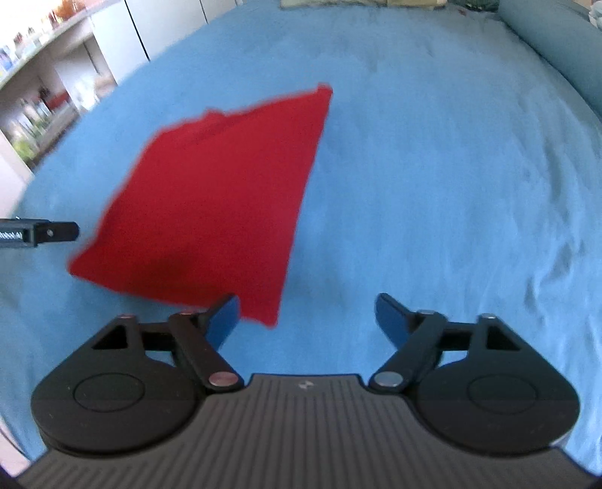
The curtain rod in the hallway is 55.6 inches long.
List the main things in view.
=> Red cloth, blue sheet, black gripper, white cabinets, cluttered shelves
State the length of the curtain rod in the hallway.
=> The curtain rod in the hallway is 55.6 inches long.
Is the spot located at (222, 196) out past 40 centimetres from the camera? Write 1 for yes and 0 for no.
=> 0
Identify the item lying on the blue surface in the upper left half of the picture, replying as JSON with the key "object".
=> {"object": "red cloth"}
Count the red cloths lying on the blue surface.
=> There is one red cloth on the blue surface.
